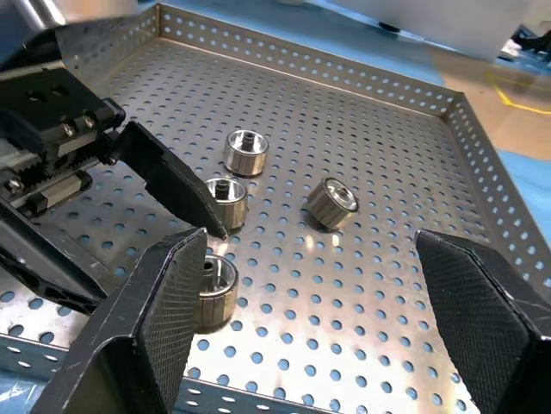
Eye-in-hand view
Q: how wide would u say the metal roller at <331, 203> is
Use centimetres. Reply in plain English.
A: The metal roller at <331, 203> measures 3.3 cm across.
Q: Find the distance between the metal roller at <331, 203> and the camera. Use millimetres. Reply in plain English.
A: Relative to the camera, the metal roller at <331, 203> sits at a depth of 246 mm.
